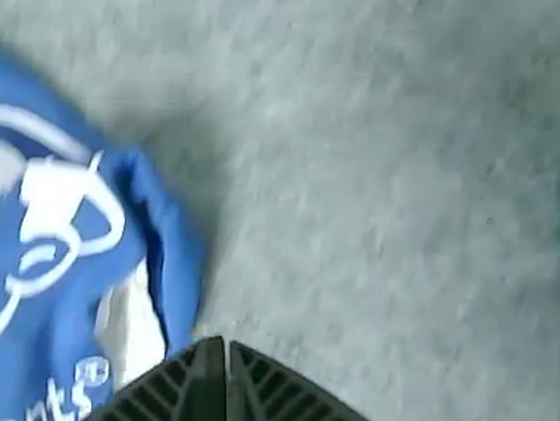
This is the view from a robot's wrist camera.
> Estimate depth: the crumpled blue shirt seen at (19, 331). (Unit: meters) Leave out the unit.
0.222
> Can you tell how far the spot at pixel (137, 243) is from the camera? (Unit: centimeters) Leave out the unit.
22.7
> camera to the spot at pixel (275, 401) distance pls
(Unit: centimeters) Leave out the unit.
10.8
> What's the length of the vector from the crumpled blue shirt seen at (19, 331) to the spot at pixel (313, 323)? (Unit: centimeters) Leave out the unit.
11.6
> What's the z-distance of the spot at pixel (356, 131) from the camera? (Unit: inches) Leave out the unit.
10.9
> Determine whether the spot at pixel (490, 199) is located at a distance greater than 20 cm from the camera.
yep
